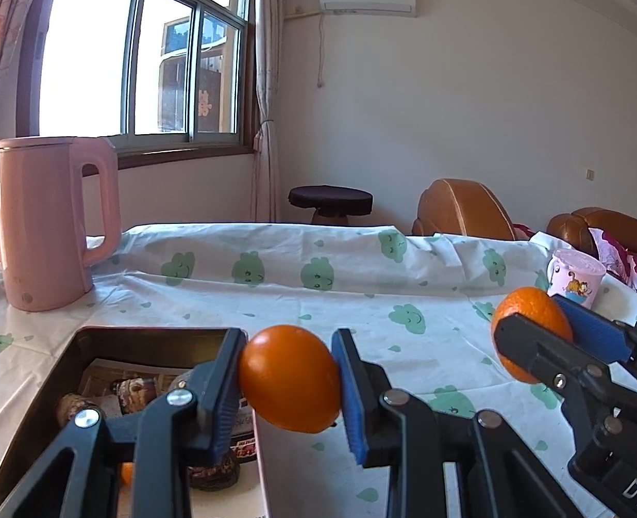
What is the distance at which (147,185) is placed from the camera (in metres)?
1.312

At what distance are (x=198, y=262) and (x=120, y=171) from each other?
1.059 m

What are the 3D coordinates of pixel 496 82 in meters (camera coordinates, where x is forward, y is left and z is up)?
(1.958, -1.474, 1.404)

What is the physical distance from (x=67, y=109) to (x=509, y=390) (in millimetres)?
1496

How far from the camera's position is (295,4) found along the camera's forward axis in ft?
6.774

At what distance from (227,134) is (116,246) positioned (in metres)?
1.939

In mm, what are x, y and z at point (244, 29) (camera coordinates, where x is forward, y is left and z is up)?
(1868, 516, 1738)

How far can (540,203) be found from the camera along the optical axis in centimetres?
217.2

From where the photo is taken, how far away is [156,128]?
1.427 meters

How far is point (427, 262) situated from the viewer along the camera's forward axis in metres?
0.434

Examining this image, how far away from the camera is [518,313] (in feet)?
0.354

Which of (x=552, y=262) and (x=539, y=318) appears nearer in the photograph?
(x=539, y=318)

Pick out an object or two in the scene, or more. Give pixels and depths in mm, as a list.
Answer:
- desk (349, 296): 399 mm
- tin (143, 338): 222 mm
- smooth orange (289, 384): 92 mm

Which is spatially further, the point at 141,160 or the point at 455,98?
the point at 455,98

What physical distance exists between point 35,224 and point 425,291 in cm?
51.4

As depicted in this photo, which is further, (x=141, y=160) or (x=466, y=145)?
(x=466, y=145)

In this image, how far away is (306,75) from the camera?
7.544 ft

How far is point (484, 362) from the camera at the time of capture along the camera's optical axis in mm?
279
